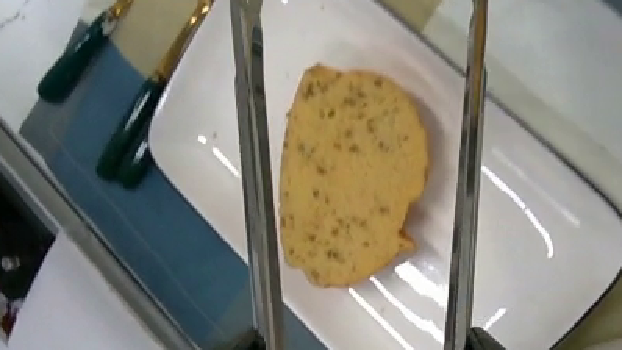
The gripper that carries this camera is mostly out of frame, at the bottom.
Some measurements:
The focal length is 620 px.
To get my fingers lined up with the bread at pixel [353, 164], which way and how far do I move sideways, in centimeters? 1.2 cm left
How far to go forward till I'm level with the bread at pixel [353, 164], in centimeters? 15.1 cm
